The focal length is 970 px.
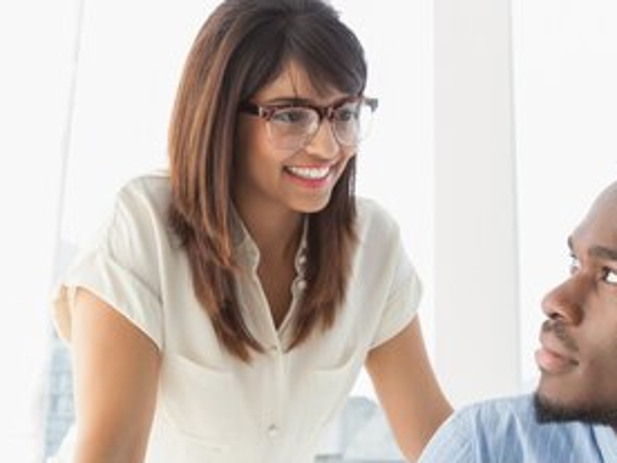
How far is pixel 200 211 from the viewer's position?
119cm

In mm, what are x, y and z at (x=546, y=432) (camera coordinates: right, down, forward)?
(274, 232, 1099)

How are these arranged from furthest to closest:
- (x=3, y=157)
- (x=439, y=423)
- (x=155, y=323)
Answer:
1. (x=3, y=157)
2. (x=439, y=423)
3. (x=155, y=323)

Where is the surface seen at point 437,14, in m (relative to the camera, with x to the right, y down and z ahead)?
(0.31, -0.52, 2.27)

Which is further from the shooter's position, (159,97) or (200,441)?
(159,97)

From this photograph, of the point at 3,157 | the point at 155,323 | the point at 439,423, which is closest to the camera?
the point at 155,323

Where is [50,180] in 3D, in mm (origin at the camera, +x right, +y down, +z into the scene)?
(-617, -127, 2447)

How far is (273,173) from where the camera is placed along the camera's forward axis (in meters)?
1.20

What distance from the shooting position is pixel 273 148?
3.85 feet

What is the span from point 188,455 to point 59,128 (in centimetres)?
143

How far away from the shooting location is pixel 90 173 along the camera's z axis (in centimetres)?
257

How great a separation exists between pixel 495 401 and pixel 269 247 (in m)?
0.35

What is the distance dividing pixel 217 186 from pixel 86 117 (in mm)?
1506

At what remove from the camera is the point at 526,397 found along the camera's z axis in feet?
3.68

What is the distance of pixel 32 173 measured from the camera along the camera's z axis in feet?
7.79

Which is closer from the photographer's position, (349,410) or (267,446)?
(267,446)

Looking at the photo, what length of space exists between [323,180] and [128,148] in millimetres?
1449

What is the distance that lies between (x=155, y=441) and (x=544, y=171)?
1297 mm

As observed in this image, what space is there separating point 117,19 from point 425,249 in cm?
105

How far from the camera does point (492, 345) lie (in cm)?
213

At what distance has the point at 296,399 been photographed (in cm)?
125

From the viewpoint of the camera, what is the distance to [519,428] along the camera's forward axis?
3.55 feet
